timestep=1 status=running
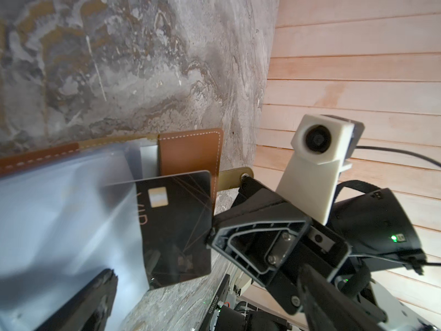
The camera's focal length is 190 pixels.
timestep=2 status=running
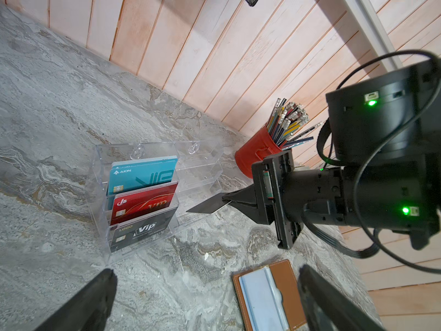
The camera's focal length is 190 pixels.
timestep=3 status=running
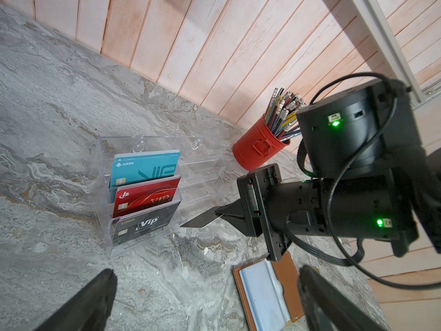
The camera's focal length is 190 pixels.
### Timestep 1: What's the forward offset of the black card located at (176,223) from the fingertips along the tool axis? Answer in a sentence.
Looking down the gripper's axis, the fingertips are behind the black card located at (176,223) by 24mm.

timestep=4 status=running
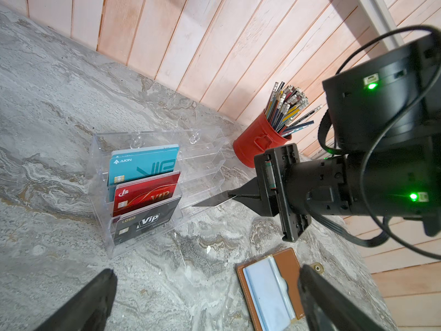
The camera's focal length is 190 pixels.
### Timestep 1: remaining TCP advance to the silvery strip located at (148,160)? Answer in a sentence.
The forward distance from the fingertips along the approach axis to the silvery strip located at (148,160) is 41mm.

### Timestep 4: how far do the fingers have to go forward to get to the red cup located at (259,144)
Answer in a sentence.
The forward distance from the fingertips along the approach axis to the red cup located at (259,144) is 366mm.

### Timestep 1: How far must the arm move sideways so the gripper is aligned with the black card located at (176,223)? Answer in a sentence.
The lateral offset of the black card located at (176,223) from the gripper fingertips is 16mm to the left.

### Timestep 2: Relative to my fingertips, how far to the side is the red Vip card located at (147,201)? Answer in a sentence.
The side-to-side move that centers the gripper on the red Vip card located at (147,201) is 72mm to the left.

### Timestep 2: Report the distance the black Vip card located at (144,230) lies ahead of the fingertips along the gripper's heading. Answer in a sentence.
Depth-wise, along the approach, the black Vip card located at (144,230) lies in front of the fingers by 132mm.

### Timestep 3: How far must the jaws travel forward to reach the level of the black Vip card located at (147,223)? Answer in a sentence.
The gripper's remaining advance to be level with the black Vip card located at (147,223) is 135mm.

